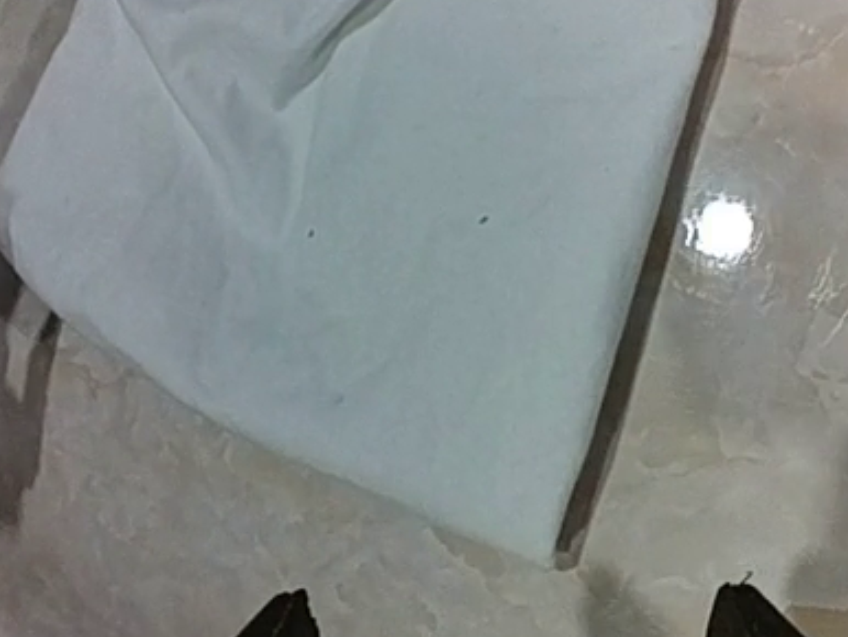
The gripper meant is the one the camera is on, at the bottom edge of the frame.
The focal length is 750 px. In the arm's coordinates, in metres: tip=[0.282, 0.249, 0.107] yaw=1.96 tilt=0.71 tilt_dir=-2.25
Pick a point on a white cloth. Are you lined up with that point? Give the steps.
White cloth: at (337, 165)
Where the gripper would land, going straight down: (660, 506)
Gap right in the picture ≈ -0.093 m
Gap up in the picture ≈ 0.101 m
Picture right, in the arm's axes = (cos(yaw), sin(yaw)) = (cos(1.96), sin(1.96)) = (-0.379, 0.925)
Picture up, in the arm's axes = (-sin(yaw), cos(yaw)) = (-0.925, -0.379)
Move = gap right × picture right + gap up × picture up = -0.093 × (-0.379, 0.925) + 0.101 × (-0.925, -0.379) = (-0.058, -0.124) m
Target = tip + move = (0.282, 0.249) + (-0.058, -0.124) = (0.224, 0.125) m
Length of the move = √((-0.058)² + (-0.124)²) = 0.137 m
Lined up (within 0.02 m)? 0.137 ≥ 0.02, so no
